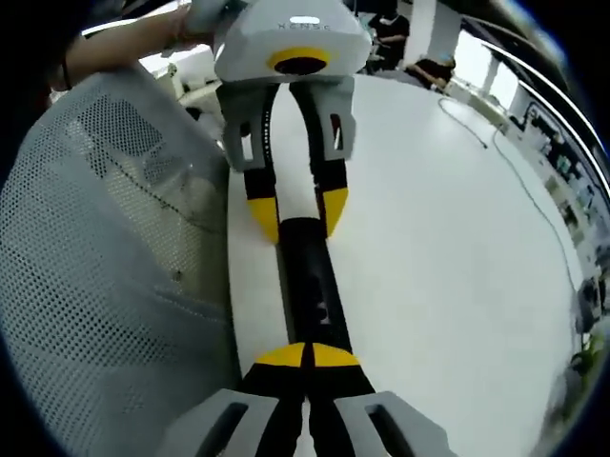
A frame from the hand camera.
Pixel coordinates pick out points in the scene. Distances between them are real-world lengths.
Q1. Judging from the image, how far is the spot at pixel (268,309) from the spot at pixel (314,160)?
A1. 11.8 cm

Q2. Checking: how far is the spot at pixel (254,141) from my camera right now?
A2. 11.8 cm

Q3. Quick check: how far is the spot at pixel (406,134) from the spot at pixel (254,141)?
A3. 31.0 cm

